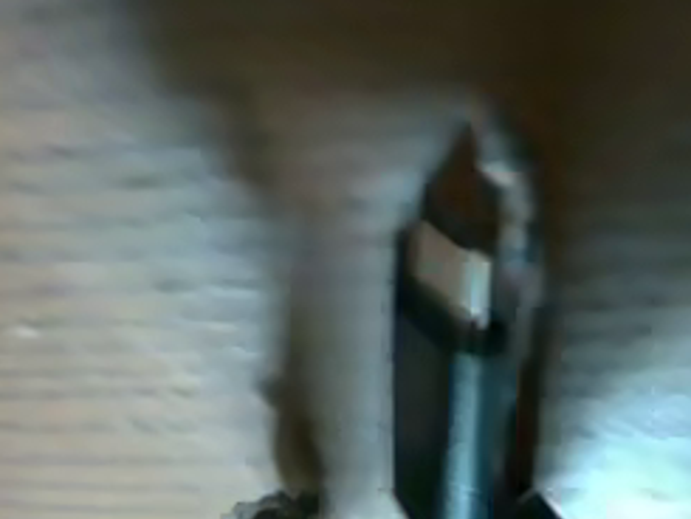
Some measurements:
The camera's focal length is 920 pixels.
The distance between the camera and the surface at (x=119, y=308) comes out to 8.3 cm.
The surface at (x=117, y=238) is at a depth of 7.7 cm.
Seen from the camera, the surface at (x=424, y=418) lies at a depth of 8.6 cm.
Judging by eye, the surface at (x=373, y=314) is 7.9 cm from the camera.
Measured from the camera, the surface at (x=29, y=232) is 7.8 cm away.
